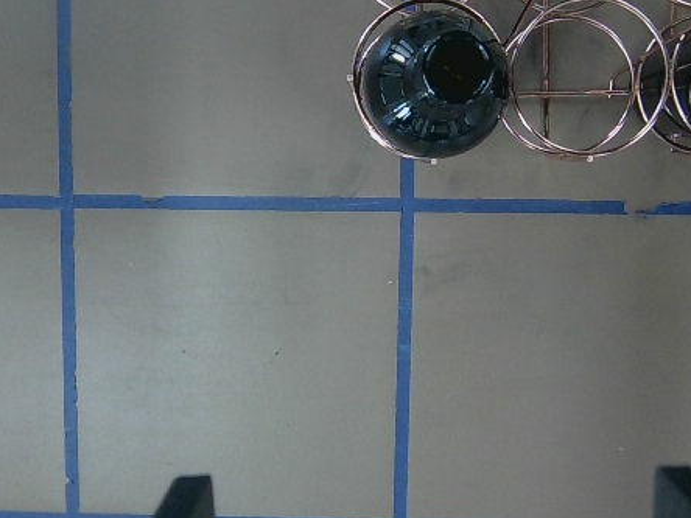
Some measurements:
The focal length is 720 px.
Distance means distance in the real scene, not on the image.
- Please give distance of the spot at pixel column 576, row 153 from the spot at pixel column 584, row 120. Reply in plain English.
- About 5.6 centimeters, straight-line.
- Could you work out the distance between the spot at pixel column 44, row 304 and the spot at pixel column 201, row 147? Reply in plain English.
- Roughly 16.5 centimeters in a straight line.
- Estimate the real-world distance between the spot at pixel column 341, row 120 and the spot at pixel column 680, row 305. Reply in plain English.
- It's about 27.7 centimeters.
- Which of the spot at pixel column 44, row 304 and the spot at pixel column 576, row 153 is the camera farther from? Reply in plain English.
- The spot at pixel column 44, row 304, by depth.
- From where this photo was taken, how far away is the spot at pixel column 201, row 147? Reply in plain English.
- 51.5 centimeters.
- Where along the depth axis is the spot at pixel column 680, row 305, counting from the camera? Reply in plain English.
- The spot at pixel column 680, row 305 sits about 50.7 centimeters away.
